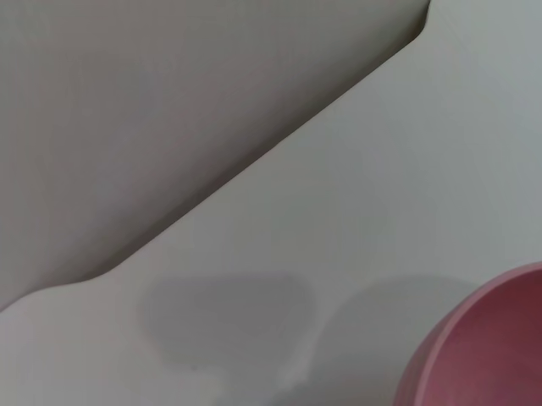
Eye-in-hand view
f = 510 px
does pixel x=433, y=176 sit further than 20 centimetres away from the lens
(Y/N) Y
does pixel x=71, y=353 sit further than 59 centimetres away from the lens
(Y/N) N
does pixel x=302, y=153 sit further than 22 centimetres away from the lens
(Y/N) Y
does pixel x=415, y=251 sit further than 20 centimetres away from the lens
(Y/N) Y
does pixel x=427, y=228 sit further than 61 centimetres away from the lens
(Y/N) N
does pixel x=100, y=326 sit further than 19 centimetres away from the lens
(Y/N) Y
